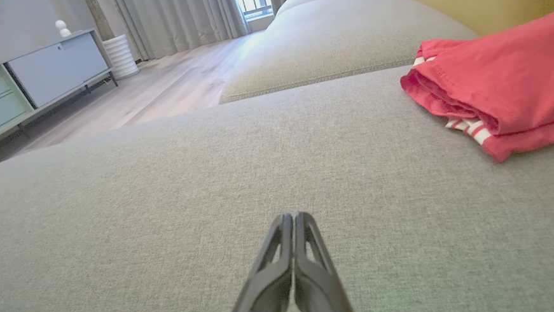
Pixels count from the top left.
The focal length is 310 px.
i need the depth for the point at (206, 211)
I need it in millimetres. 236
i need the depth for the point at (100, 260)
I need it in millimetres. 224
i need the depth for the point at (382, 227)
I need it in millimetres. 183
i need the depth for the point at (146, 18)
I need it in millimetres. 3825
i need the depth for the point at (102, 58)
I need it in millimetres. 2962
